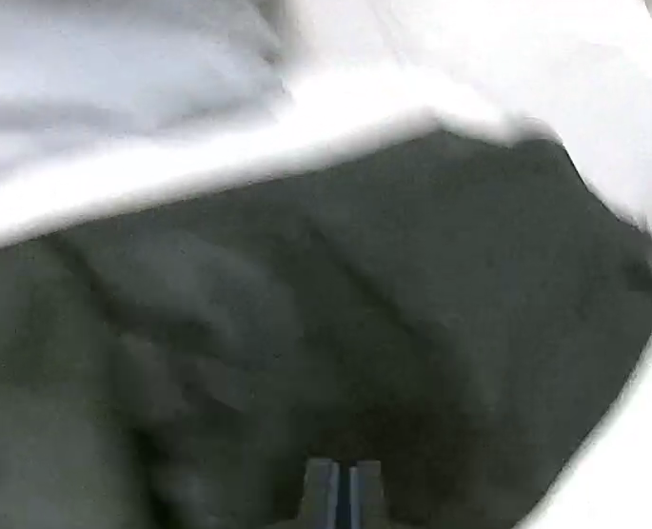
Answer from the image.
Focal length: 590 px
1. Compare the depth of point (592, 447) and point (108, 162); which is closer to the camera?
point (592, 447)
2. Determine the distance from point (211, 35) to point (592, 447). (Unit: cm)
45.1 centimetres
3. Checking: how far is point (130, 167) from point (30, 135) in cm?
9.0 centimetres
